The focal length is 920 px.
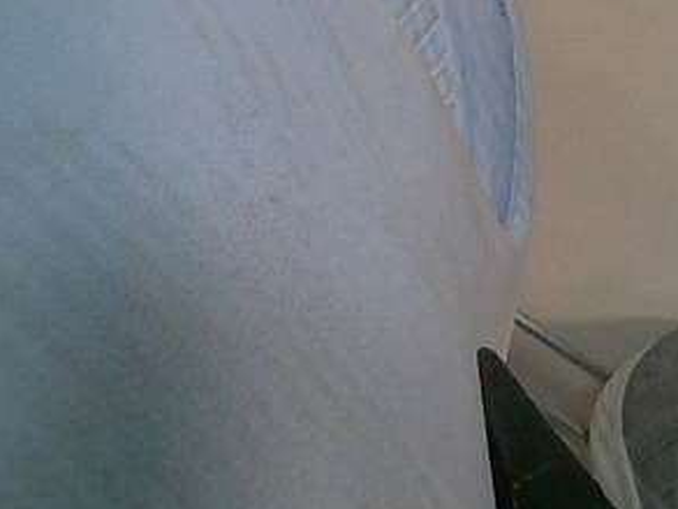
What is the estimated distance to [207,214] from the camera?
0.068 meters

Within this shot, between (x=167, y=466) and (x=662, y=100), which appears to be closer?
(x=167, y=466)

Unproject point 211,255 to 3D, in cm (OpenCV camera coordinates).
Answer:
(-0.9, 0.0, 6.8)

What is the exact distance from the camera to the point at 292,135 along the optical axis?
74 mm

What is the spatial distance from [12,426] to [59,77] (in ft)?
0.082

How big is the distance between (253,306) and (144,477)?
0.046 ft

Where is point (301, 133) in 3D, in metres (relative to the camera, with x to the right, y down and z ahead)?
(-0.003, -0.010, 0.075)

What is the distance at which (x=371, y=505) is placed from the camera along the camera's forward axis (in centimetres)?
6.8

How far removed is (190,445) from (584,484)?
33mm

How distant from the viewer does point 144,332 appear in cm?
6.6

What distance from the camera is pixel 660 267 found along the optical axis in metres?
0.464

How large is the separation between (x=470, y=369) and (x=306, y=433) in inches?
0.65

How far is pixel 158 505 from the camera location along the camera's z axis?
6.5 cm

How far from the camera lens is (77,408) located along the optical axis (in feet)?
0.211

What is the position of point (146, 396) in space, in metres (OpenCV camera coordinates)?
(-0.013, 0.010, 0.065)

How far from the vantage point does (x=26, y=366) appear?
2.53 inches

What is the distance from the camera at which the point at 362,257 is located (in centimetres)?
7.5

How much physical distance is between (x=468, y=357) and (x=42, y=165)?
3.8 cm

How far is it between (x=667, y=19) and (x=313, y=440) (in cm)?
38.3
